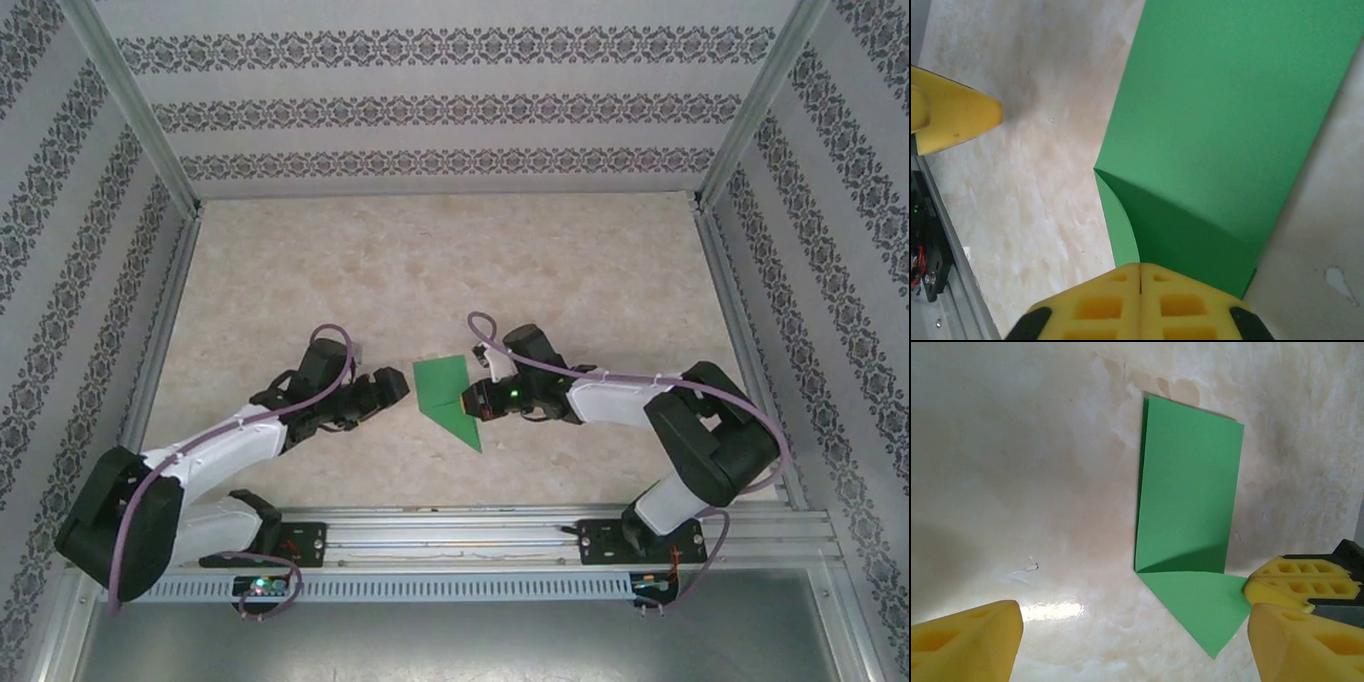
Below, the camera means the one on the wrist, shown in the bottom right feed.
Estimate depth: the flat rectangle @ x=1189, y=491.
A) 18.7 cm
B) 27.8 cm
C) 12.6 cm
A

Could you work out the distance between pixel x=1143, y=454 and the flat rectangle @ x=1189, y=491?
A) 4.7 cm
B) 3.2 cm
A

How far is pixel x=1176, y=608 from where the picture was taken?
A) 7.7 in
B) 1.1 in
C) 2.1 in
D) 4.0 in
A

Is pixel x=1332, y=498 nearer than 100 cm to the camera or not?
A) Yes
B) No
A

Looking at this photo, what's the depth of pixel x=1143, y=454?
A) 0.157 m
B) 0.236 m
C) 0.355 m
A

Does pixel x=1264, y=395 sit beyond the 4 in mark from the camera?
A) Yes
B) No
A

